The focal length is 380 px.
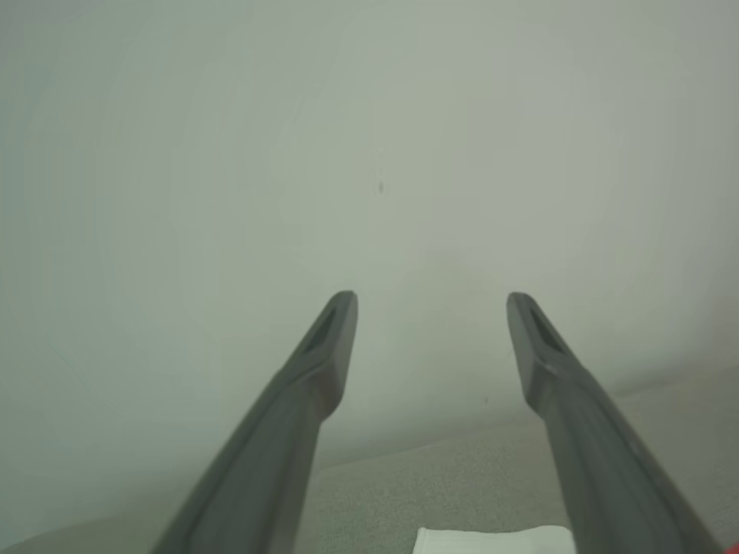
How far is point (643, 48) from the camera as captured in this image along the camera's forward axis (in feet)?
1.418

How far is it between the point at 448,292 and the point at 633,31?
0.401 metres

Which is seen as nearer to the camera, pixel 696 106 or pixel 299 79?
pixel 299 79

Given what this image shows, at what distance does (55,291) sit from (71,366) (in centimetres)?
8.7

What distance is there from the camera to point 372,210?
1.453 feet

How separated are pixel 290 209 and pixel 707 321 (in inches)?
30.06

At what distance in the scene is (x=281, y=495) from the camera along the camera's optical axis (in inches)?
2.41

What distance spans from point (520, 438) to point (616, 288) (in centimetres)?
31.8

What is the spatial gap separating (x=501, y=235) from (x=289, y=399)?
0.459 metres

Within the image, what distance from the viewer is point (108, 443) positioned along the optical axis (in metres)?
0.468

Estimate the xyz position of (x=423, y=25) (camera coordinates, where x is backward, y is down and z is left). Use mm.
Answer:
(-389, -263, -57)

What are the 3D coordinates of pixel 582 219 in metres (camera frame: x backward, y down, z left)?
(-0.497, -0.083, -0.303)

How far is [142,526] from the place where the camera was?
13.00 inches

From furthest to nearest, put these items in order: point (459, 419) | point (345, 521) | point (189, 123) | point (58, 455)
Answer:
point (459, 419) > point (58, 455) > point (189, 123) > point (345, 521)

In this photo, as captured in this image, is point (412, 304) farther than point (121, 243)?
Yes

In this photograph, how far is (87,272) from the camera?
40.7 cm

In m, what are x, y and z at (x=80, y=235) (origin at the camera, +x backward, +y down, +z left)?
(-0.396, -0.041, 0.281)

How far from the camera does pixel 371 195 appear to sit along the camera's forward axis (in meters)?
0.437

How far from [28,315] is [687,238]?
88.2 cm

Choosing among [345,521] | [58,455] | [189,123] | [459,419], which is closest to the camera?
[345,521]

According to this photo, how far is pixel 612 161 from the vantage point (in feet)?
1.562

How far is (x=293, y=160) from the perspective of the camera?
16.20 inches

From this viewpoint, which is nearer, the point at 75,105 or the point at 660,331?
the point at 75,105
